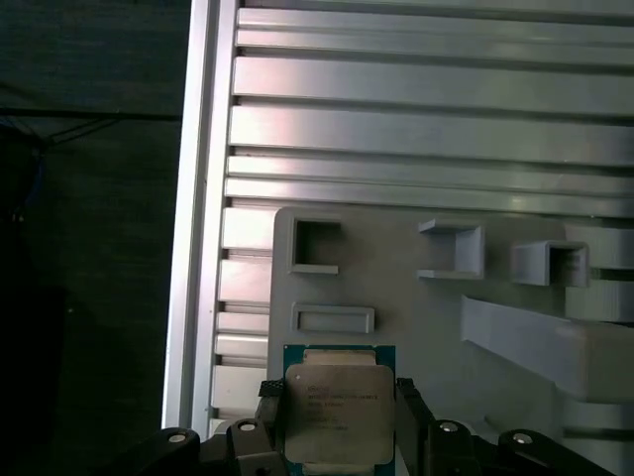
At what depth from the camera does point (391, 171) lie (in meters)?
0.30

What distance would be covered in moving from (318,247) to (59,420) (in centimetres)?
121.3

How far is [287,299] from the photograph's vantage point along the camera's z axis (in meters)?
0.29

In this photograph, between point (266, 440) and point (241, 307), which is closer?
point (266, 440)

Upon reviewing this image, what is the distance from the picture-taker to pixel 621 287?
0.967 ft

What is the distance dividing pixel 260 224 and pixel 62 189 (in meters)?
1.13

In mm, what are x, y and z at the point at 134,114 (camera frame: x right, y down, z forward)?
(-502, -354, 1085)

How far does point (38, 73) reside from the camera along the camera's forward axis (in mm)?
1193

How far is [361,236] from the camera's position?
29.3 centimetres

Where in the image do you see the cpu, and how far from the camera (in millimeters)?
(336, 409), 151 millimeters

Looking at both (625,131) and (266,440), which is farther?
(625,131)

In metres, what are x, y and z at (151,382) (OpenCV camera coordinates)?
(-0.469, 0.401, 1.117)

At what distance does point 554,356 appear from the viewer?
0.17 meters

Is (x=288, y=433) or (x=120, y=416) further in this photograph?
(x=120, y=416)

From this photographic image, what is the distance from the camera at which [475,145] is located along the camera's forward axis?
30.2 centimetres

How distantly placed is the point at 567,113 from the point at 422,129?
114 millimetres

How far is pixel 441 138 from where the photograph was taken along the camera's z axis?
302 millimetres

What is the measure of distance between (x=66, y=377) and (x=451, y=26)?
1282 mm
